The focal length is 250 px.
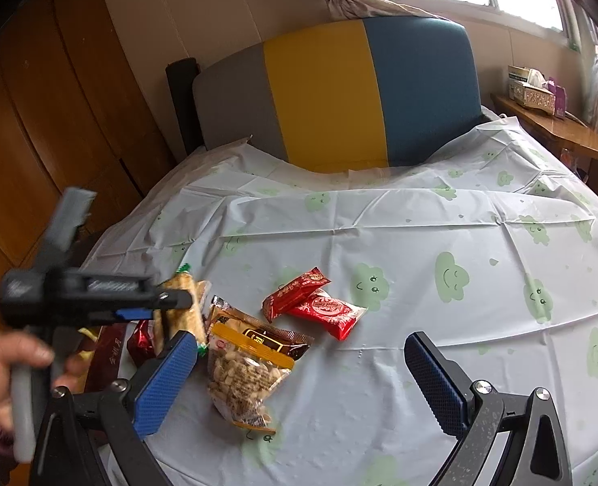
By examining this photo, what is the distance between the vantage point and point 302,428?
174 millimetres

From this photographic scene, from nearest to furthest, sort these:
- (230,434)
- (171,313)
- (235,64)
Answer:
1. (230,434)
2. (171,313)
3. (235,64)

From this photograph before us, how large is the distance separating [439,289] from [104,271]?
67.7 cm

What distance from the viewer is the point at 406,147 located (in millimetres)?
768

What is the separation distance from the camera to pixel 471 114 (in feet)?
2.016

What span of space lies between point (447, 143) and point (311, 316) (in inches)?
29.47

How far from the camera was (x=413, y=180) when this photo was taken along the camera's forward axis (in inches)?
23.12

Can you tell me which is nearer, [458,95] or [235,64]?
[458,95]

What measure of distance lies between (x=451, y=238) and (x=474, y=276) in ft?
0.209

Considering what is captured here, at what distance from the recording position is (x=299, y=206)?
40.6cm

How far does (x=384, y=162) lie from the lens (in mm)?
825

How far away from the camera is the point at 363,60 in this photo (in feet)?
2.111

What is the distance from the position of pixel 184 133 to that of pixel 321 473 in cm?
132.0

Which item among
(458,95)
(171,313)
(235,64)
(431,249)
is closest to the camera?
(171,313)

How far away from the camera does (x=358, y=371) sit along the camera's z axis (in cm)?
20.3

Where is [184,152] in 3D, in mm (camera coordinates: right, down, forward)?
(-721, -582, 1392)

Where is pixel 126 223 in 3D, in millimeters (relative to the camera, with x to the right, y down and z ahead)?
(-542, -71, 645)

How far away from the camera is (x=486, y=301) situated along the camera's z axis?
0.208m

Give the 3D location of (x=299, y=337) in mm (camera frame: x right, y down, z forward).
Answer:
(0, 86, 216)

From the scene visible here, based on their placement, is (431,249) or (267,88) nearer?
(431,249)

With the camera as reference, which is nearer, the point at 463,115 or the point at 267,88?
the point at 463,115

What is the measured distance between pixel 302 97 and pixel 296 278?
749mm

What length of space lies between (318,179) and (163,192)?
51.3 centimetres
